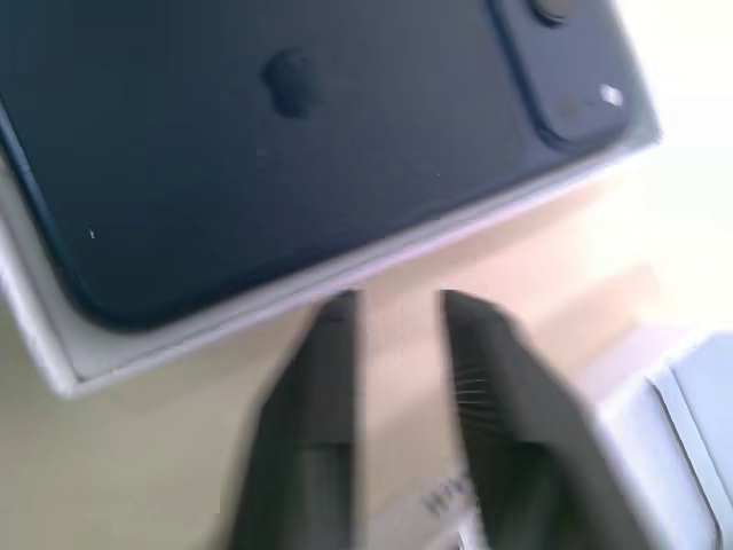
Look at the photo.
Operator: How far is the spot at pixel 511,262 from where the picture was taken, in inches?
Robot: 7
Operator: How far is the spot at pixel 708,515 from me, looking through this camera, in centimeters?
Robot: 18
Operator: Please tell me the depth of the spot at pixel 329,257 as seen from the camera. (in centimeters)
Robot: 10
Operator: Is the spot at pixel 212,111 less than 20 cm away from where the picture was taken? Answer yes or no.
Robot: yes
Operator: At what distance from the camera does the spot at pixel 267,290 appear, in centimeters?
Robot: 9
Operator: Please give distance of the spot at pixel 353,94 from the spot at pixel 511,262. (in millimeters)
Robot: 91
